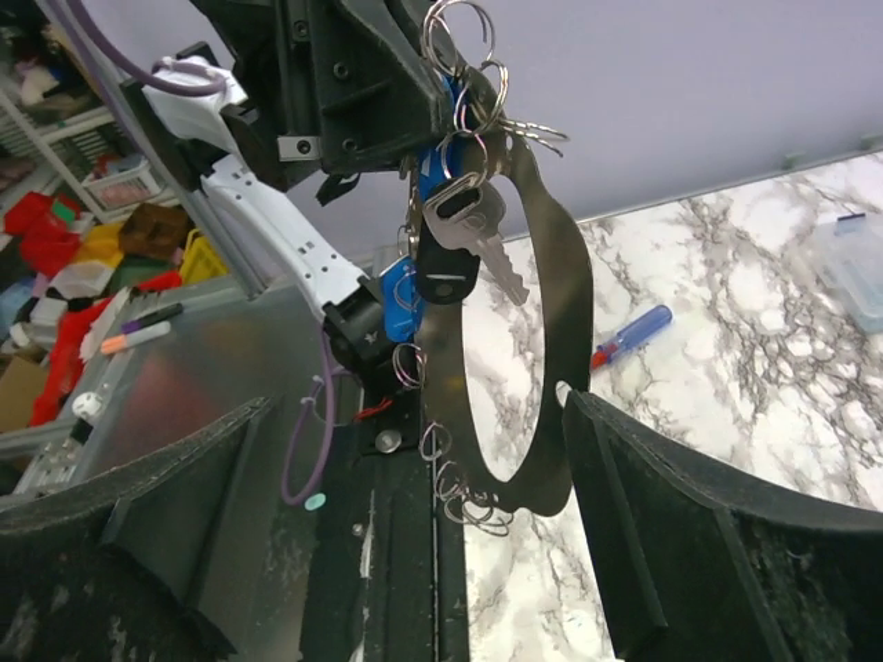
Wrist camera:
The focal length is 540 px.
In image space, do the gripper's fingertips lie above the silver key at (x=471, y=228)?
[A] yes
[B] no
B
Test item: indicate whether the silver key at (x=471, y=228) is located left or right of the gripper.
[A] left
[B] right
B
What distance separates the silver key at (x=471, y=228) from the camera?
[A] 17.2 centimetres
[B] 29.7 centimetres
A
